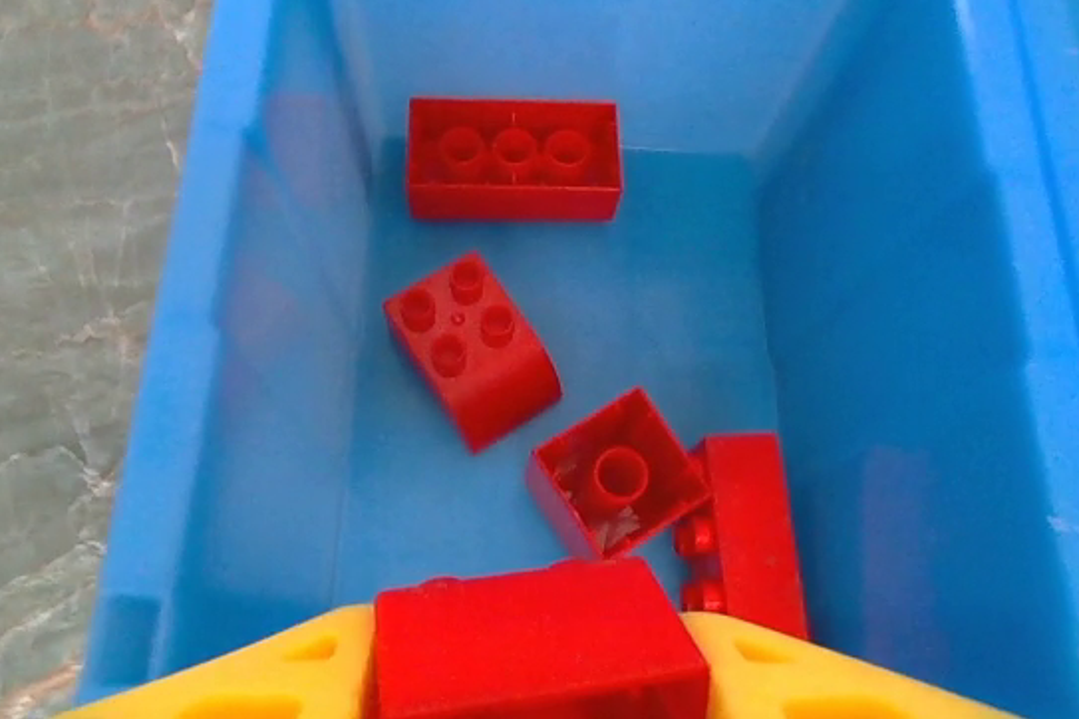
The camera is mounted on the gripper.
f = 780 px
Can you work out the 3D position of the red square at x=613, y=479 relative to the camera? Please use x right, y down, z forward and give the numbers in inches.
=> (0.8, 1.1, 7.6)
